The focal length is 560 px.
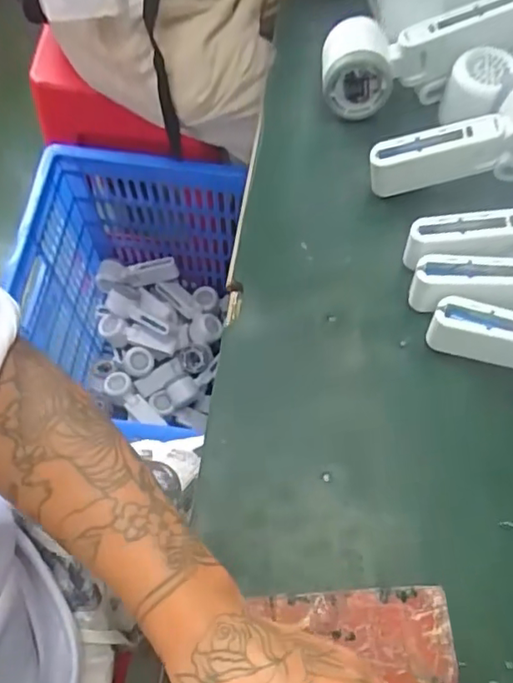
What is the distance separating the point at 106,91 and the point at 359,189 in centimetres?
57.8

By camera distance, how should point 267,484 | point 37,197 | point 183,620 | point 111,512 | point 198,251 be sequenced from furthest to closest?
point 198,251 → point 37,197 → point 267,484 → point 111,512 → point 183,620

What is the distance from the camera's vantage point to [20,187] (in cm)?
161.0

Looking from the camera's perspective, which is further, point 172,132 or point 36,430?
point 172,132

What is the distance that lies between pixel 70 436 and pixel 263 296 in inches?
8.15

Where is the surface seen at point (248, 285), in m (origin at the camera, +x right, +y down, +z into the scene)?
(-0.006, -0.042, 0.473)

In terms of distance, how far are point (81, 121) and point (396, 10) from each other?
2.053 feet

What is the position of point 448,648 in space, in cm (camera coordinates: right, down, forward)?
(11.5, 18.2, 30.0)

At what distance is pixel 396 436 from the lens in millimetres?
414

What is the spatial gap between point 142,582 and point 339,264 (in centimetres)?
30.8

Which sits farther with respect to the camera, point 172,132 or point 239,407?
point 172,132

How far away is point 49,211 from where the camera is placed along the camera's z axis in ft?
3.223

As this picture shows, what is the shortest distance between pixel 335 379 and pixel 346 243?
125mm

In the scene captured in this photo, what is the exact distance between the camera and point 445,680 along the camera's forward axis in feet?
0.960

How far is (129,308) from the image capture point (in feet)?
3.753

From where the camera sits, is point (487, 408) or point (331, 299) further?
point (331, 299)

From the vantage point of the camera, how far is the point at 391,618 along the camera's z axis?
31.1 centimetres

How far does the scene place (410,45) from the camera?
0.523m

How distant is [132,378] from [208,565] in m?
0.899

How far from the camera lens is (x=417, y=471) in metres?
0.401

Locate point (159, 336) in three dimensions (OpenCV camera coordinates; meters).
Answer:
(-0.189, -0.001, 1.129)

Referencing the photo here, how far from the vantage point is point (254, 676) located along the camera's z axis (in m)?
0.237

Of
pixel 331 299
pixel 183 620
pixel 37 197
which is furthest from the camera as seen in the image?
pixel 37 197
